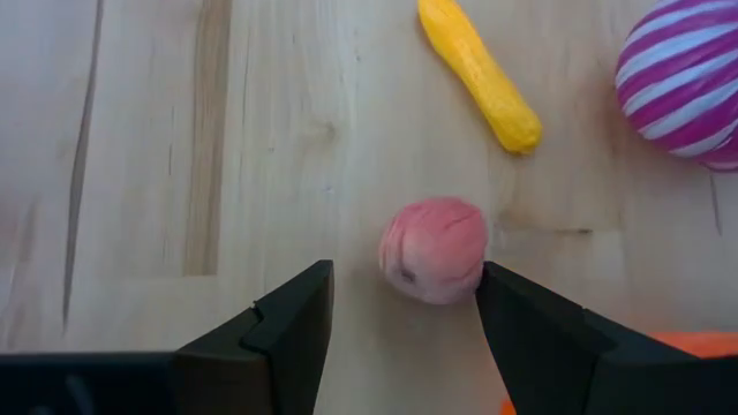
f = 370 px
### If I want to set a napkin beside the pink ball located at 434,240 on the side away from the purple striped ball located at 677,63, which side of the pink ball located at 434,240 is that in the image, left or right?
Left

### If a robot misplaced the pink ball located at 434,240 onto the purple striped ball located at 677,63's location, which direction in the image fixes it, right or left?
Left

